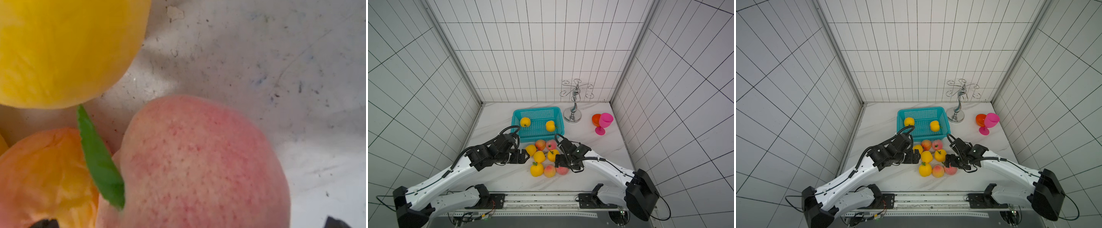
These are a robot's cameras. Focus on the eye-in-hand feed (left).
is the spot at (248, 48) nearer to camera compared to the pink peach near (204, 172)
No

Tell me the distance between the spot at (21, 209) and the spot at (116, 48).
About 7.5 cm.

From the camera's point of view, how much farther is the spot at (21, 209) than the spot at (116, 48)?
2.7 cm.

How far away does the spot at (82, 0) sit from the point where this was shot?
The camera is 7.6 cm from the spot at (82, 0).

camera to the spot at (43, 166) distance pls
That's 12.8 cm.

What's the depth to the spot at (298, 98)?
Approximately 12.6 cm.

